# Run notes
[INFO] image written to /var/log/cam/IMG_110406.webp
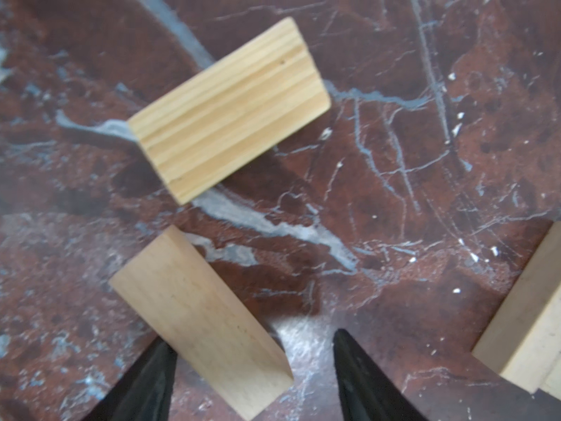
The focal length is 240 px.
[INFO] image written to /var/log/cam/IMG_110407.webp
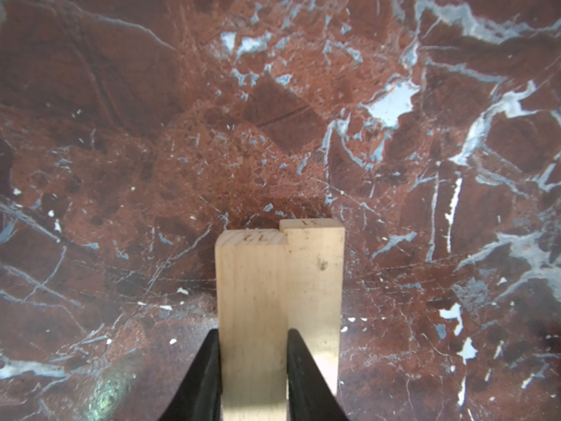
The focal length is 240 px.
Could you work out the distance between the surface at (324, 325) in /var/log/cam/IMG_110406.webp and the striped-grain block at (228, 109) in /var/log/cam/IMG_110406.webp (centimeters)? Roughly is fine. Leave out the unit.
10
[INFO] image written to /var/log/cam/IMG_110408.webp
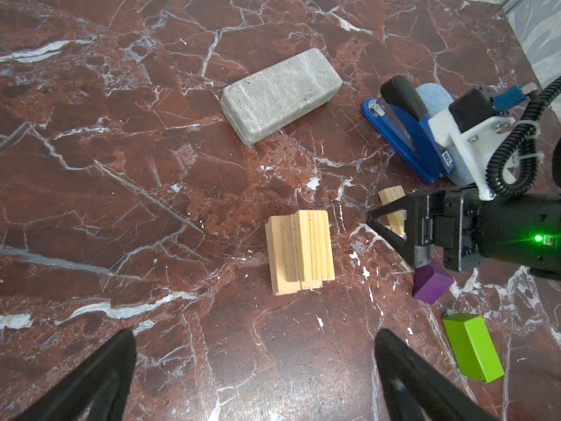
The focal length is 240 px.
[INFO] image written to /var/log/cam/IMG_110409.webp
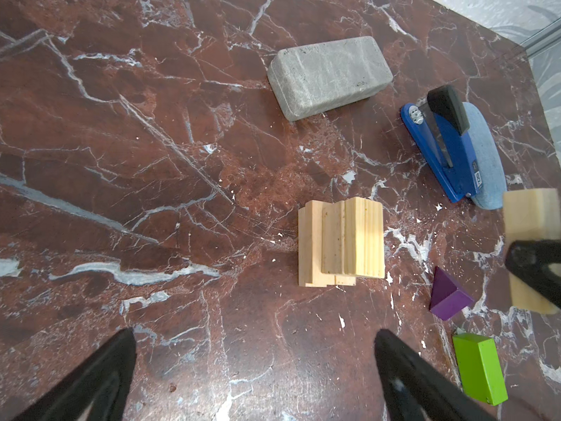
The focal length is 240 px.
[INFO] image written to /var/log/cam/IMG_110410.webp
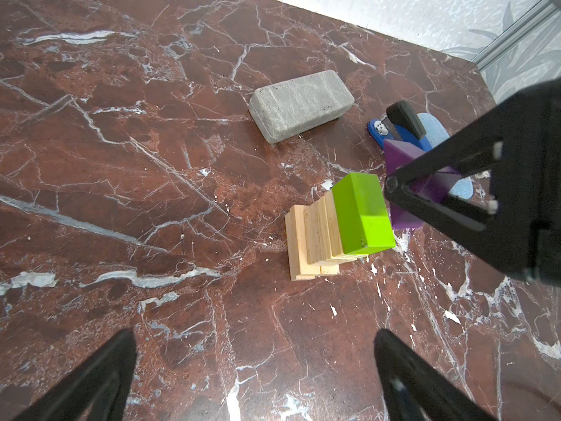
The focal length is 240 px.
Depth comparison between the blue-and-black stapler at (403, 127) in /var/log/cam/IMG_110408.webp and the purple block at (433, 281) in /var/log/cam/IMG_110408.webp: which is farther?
blue-and-black stapler
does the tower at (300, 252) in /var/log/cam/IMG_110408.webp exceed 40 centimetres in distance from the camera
no
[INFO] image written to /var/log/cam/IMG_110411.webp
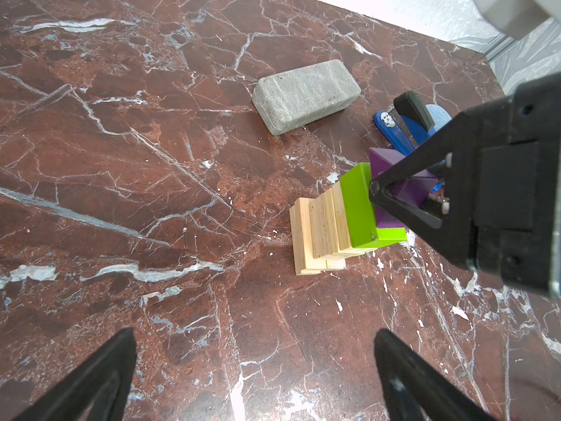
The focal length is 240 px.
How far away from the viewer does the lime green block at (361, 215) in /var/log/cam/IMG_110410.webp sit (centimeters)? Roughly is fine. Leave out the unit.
20
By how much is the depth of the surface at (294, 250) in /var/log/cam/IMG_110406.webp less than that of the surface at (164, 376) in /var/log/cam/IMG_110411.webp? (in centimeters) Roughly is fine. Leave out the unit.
9
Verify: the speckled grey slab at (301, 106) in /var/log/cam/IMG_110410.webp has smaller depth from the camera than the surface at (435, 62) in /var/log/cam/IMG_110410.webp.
yes
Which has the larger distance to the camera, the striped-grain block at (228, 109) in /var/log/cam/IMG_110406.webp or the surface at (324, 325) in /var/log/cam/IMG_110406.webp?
surface at (324, 325) in /var/log/cam/IMG_110406.webp
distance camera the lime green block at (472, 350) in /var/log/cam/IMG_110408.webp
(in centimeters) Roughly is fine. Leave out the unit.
30
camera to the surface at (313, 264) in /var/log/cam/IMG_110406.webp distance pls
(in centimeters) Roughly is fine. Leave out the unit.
11
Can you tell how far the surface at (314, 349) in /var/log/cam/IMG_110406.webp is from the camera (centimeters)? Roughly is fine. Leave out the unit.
11
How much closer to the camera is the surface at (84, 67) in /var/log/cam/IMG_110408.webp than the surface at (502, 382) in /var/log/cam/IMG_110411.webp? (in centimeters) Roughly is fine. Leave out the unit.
7
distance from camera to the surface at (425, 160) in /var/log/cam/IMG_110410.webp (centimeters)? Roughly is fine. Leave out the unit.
14
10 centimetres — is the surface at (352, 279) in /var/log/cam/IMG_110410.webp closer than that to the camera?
no
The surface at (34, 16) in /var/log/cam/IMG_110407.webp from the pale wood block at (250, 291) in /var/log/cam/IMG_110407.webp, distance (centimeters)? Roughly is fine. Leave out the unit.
13
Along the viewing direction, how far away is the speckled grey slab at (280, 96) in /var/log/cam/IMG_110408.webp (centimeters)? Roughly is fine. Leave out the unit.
30
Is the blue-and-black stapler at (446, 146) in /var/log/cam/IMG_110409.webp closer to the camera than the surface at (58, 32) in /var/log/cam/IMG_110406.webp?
no
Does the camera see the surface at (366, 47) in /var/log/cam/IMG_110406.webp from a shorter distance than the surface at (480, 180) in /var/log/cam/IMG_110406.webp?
yes
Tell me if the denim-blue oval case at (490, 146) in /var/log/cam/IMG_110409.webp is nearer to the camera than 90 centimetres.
yes
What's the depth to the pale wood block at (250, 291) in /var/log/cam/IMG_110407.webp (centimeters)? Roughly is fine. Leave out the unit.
8
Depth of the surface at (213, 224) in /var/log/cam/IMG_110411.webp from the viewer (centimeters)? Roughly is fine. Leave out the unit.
25
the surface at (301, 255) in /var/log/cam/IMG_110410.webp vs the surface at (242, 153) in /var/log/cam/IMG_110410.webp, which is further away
surface at (242, 153) in /var/log/cam/IMG_110410.webp
